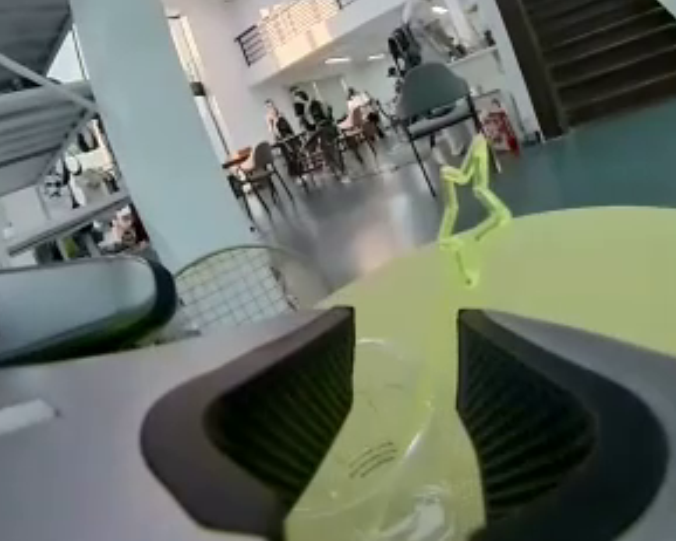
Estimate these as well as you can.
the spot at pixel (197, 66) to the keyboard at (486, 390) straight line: not in view
the spot at pixel (169, 200) / the yellow-green star stick at (471, 209) distance: 1.34 m
depth at the spot at pixel (621, 186): 1.14 m
